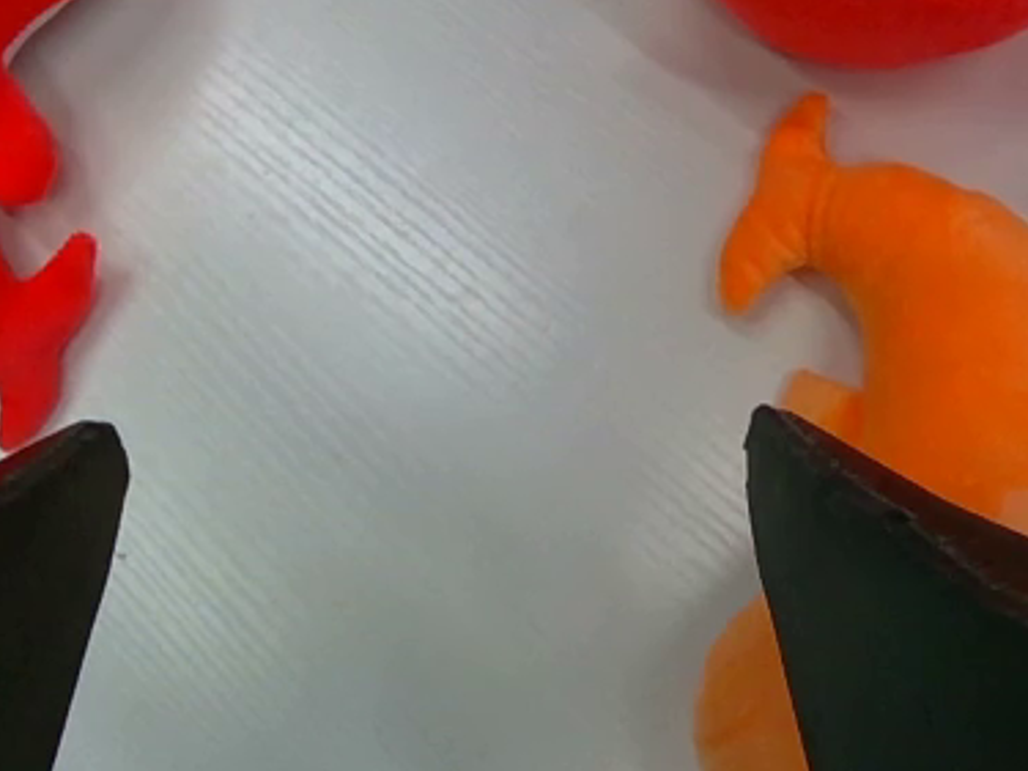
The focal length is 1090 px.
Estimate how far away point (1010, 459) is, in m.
0.230
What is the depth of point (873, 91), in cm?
32.3
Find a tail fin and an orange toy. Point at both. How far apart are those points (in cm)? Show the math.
Tail fin: pixel (45, 314), depth ≈ 32.1 cm
Orange toy: pixel (1007, 396), depth ≈ 23.9 cm
Offset in the image plane ≈ 24.6 cm
Depth offset = 32.1 - 23.9 = 8.2 cm
Total distance = √(offset in the image plane² + depth offset²) = √(24.6² + 8.2²) = 25.9 cm
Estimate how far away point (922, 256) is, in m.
0.267
